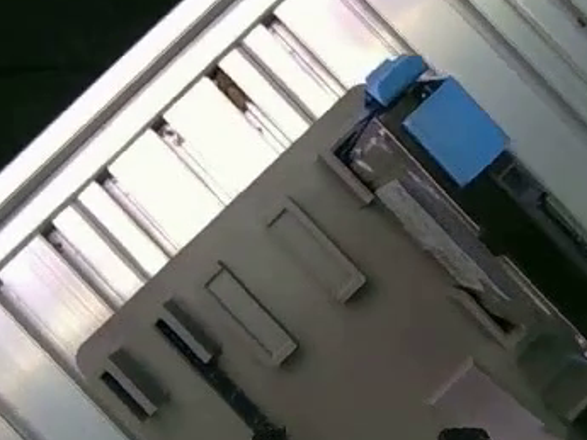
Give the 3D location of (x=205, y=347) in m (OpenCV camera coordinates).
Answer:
(-0.042, 0.061, 0.326)

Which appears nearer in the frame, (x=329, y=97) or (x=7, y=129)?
(x=329, y=97)

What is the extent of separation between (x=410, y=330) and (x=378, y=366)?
24mm

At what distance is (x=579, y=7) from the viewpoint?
34.8 cm

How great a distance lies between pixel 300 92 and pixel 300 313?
0.114 metres

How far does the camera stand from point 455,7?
1.159 feet

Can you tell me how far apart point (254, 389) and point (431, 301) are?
0.328ft

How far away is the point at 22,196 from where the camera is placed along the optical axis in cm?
36.1

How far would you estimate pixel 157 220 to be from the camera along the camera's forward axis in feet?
1.165

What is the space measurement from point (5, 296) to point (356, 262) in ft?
0.604

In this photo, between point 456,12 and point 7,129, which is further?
point 7,129

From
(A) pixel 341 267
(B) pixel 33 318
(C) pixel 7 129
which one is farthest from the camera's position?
(C) pixel 7 129

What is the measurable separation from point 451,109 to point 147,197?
0.204 meters

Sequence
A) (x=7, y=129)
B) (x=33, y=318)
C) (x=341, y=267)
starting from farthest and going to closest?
1. (x=7, y=129)
2. (x=33, y=318)
3. (x=341, y=267)

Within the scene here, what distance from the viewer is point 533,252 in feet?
0.640

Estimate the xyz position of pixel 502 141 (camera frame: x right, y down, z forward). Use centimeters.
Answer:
(6.0, -2.3, 19.2)

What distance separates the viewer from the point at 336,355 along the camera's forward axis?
1.124ft

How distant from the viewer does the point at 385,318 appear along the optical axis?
0.341 m

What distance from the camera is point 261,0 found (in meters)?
0.353

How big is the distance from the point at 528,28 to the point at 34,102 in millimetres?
1033

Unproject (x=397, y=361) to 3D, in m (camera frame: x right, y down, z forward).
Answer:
(0.053, 0.071, 0.342)

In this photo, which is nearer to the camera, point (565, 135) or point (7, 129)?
point (565, 135)

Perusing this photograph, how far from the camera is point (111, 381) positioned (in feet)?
1.081
